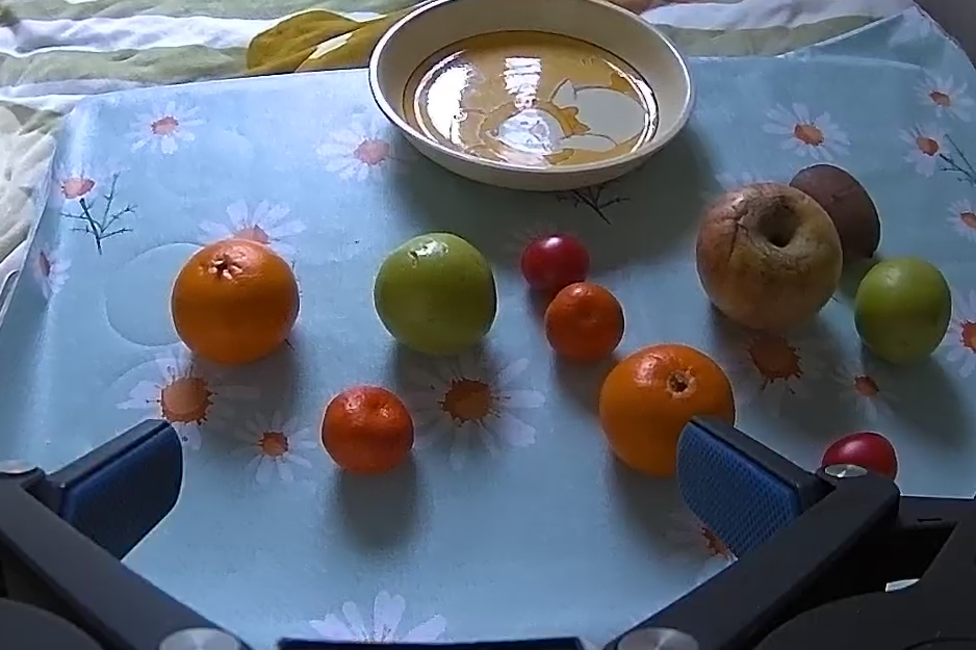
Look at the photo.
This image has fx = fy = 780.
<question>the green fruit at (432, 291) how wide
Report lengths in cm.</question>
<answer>~5.4cm.</answer>
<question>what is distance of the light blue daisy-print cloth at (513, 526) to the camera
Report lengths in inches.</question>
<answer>~12.0in.</answer>
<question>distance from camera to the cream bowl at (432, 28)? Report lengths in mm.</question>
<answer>~514mm.</answer>
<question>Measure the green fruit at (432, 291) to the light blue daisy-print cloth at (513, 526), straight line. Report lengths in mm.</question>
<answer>~106mm.</answer>
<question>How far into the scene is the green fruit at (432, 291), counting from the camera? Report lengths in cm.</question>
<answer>~33.6cm.</answer>
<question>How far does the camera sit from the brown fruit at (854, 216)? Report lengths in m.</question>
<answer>~0.374m.</answer>
